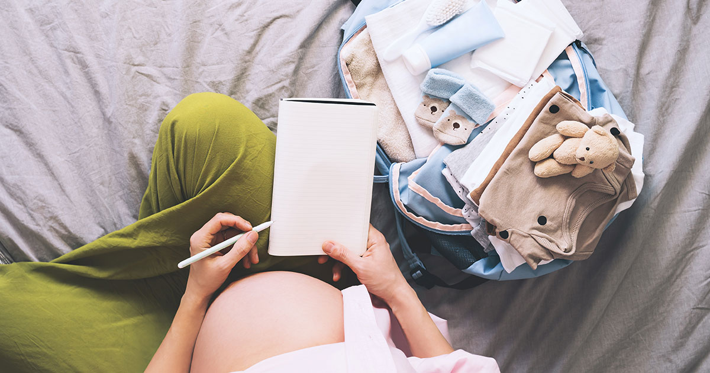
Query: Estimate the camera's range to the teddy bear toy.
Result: approximately 661 millimetres
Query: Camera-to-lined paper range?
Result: approximately 718 millimetres
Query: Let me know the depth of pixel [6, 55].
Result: approximately 766 millimetres
